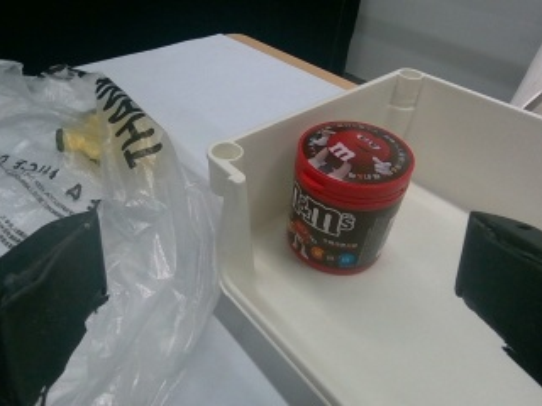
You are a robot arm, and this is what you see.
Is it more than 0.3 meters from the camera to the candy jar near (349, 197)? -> No
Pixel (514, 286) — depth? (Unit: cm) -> 7.7 centimeters
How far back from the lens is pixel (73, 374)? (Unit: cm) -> 15.6 centimeters
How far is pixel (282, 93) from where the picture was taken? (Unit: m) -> 0.426 meters
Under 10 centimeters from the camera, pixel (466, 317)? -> No
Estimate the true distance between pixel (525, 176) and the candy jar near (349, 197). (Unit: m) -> 0.146 meters
